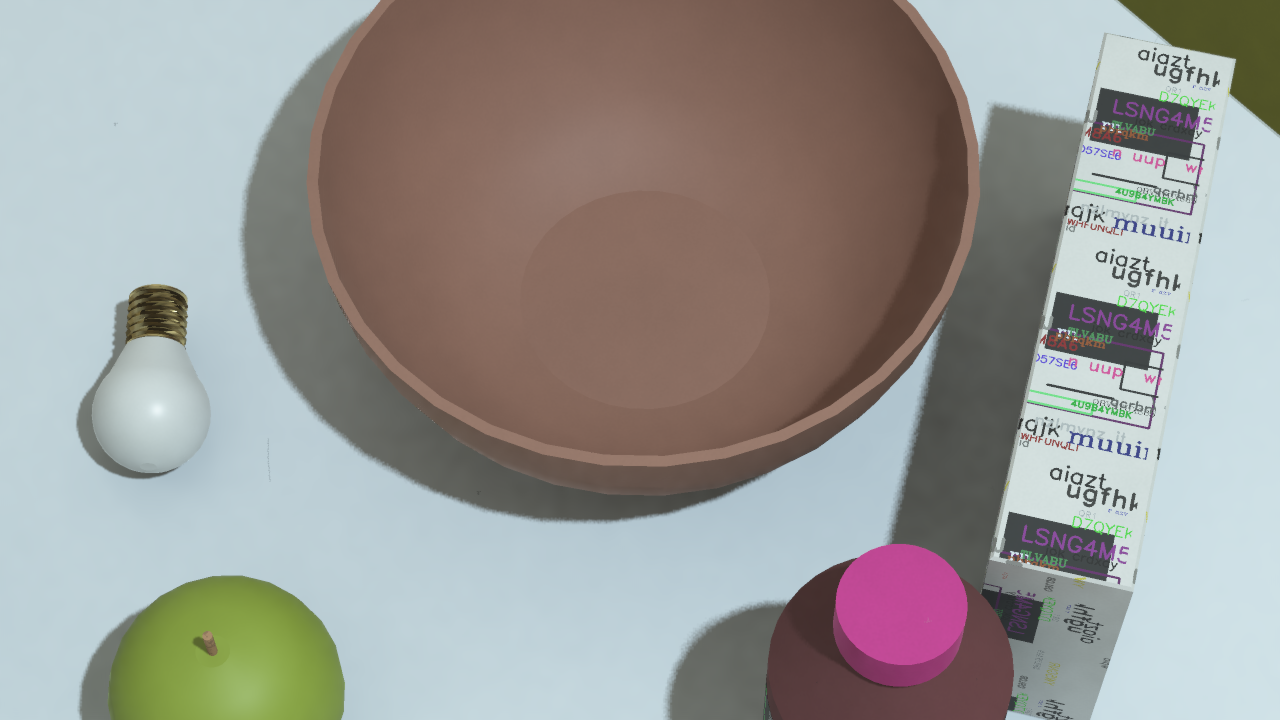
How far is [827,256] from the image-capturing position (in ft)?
2.829

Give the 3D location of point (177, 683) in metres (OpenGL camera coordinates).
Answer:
(-0.115, -0.081, -0.756)

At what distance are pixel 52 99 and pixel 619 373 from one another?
19.4 centimetres

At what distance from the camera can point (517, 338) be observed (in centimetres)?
85.8

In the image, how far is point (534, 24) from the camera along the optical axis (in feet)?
2.840

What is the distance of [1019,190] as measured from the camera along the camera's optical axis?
0.885 meters

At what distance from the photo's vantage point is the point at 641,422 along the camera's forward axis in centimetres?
84.4

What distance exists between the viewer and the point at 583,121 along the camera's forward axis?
881 millimetres

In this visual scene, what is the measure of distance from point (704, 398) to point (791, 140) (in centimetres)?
8.2

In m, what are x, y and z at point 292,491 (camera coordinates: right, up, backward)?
(-0.096, -0.036, -0.841)

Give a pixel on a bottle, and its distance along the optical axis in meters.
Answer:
(889, 644), 0.686 meters

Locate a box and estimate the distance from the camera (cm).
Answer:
[1104, 370], 75.3 cm

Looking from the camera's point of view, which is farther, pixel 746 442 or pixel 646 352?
pixel 646 352

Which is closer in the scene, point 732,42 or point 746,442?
point 746,442

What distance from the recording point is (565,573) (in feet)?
2.720

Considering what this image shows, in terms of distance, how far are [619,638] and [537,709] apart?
30 millimetres

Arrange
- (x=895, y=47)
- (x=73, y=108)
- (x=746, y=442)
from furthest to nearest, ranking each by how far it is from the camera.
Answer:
(x=73, y=108) > (x=895, y=47) > (x=746, y=442)

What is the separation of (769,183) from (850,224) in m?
0.031

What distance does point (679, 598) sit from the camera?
825 mm
